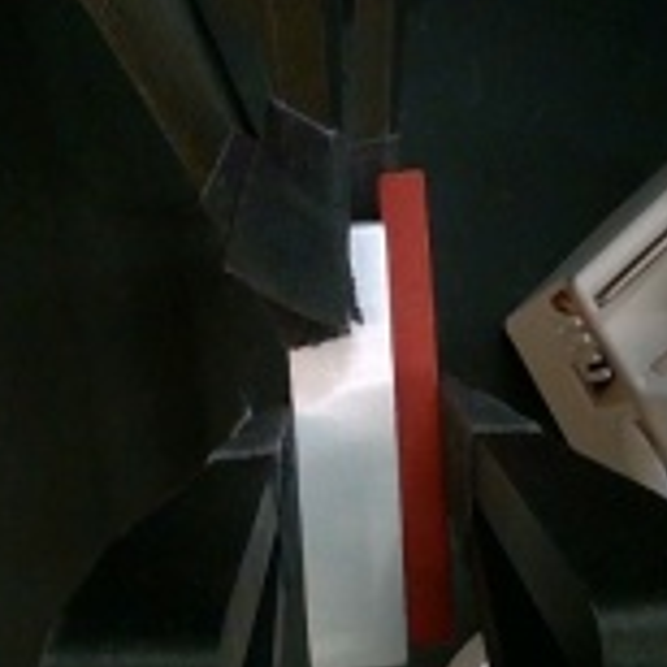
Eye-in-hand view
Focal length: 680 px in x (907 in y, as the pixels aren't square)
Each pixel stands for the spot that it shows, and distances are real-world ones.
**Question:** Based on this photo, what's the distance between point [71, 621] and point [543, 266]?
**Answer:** 34.0 centimeters

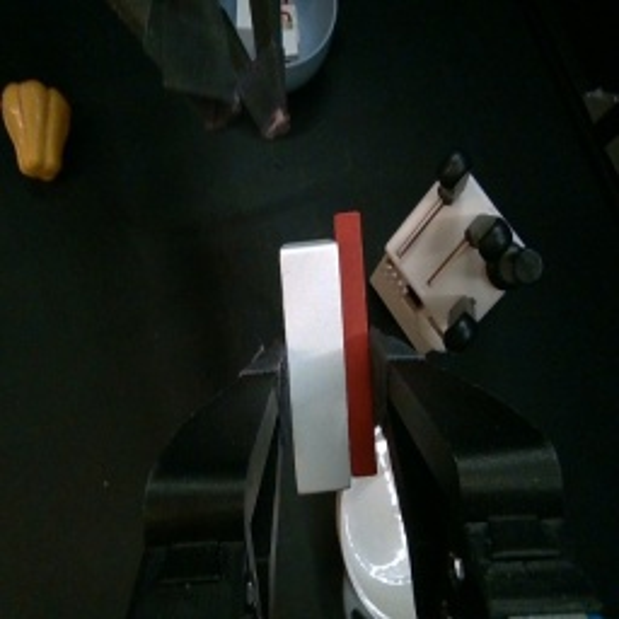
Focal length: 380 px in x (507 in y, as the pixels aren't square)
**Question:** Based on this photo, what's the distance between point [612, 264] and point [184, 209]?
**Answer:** 47.4 centimeters

